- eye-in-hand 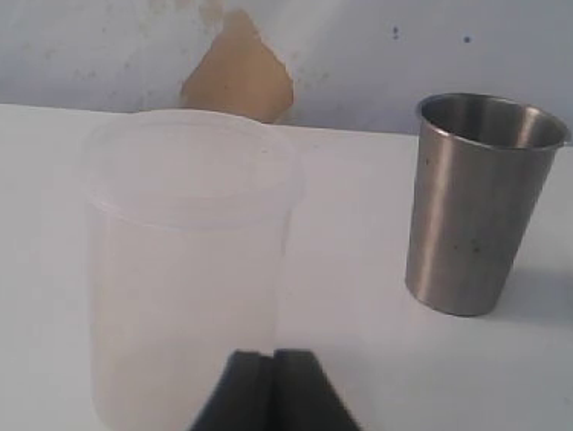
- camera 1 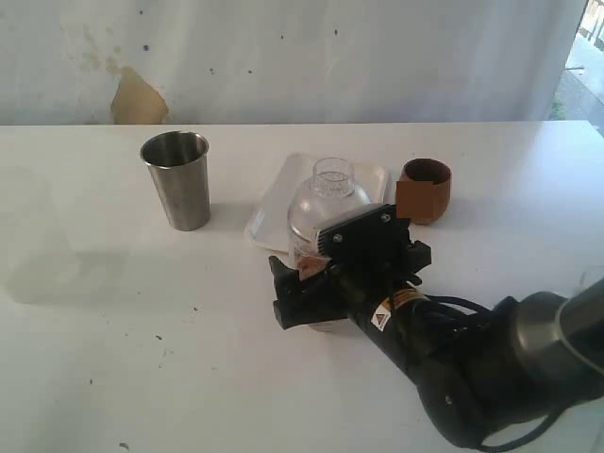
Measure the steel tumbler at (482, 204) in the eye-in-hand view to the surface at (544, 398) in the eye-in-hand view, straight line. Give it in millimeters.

109mm

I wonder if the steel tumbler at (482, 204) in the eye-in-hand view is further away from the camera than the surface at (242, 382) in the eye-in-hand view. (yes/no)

Yes

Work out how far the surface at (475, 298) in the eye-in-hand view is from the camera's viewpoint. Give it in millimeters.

473mm

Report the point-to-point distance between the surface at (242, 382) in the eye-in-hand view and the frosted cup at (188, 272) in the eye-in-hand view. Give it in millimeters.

191mm

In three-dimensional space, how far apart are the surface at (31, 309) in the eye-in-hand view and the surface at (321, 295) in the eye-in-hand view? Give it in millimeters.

179mm

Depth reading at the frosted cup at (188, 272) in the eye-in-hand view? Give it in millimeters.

291mm

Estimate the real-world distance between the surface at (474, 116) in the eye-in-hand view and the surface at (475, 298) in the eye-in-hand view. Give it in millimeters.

115mm

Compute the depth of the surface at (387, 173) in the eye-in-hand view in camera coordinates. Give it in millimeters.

674mm

